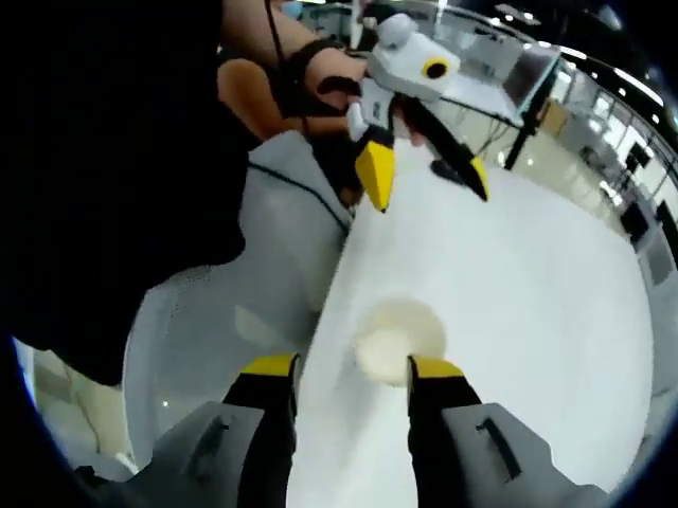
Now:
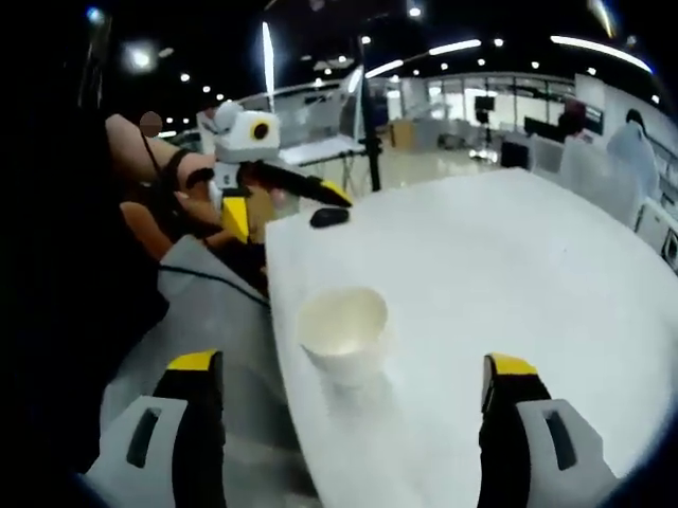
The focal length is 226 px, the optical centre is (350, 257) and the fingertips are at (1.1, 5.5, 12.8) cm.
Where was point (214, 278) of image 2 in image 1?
[305, 188]
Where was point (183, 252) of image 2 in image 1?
[282, 151]
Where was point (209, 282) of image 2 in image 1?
[298, 190]
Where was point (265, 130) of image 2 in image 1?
[440, 72]
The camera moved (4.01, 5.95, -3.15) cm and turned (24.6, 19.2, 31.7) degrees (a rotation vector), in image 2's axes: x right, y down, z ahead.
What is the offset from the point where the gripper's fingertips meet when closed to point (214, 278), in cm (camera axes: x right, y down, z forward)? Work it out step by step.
Match in image 1: (305, 188)
Lens distortion: too large to triangulate
Depth ≈ 27.5 cm
Right of the camera ≈ -19.2 cm
Down from the camera ≈ 3.0 cm
From the fingertips = (right, down, depth) - fingertips = (-19.2, 3.0, 27.5) - (1.1, 5.5, 12.8) = (-20.3, -2.5, 14.7) cm
Between the fingers? no
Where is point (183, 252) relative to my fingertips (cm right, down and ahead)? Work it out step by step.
Match in image 1: (282, 151)
Lens distortion: too large to triangulate
Depth ≈ 24.0 cm
Right of the camera ≈ -22.2 cm
Down from the camera ≈ -0.7 cm
From the fingertips = (right, down, depth) - fingertips = (-22.2, -0.7, 24.0) - (1.1, 5.5, 12.8) = (-23.3, -6.2, 11.2) cm
Between the fingers? no
